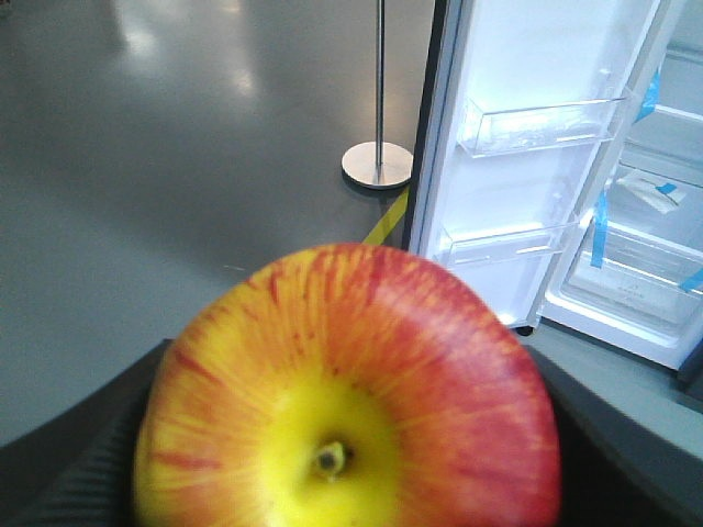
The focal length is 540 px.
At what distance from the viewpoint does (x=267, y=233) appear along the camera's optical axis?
175.5 cm

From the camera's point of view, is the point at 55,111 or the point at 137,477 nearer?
the point at 137,477

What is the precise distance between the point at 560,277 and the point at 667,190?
0.332 metres

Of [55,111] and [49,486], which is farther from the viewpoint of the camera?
[55,111]

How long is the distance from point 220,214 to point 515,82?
3.837 feet

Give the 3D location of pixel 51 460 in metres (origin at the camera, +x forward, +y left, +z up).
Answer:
(0.077, 0.042, -0.030)

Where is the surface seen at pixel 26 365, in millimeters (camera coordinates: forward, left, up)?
(1377, 806, -297)

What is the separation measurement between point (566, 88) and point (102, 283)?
131.7cm

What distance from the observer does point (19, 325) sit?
146.8 centimetres

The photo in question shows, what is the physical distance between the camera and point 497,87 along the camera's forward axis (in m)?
0.889

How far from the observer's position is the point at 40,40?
8.986ft

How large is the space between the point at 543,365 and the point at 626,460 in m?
0.029

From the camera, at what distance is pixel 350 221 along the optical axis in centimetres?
180.5

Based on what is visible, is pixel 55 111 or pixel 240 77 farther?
pixel 240 77

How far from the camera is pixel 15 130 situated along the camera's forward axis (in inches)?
84.86

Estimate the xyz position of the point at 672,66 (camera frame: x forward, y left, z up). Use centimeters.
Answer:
(134.7, -79.7, 44.4)

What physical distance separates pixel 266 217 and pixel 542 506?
5.789 feet

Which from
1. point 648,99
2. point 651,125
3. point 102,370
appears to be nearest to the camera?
point 648,99

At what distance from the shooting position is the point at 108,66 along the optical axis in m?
2.558

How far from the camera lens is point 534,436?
0.082 meters

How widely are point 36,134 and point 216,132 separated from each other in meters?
0.689

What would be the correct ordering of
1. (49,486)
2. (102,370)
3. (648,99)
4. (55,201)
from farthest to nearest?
(55,201) > (102,370) > (648,99) > (49,486)

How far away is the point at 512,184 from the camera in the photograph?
3.455 ft
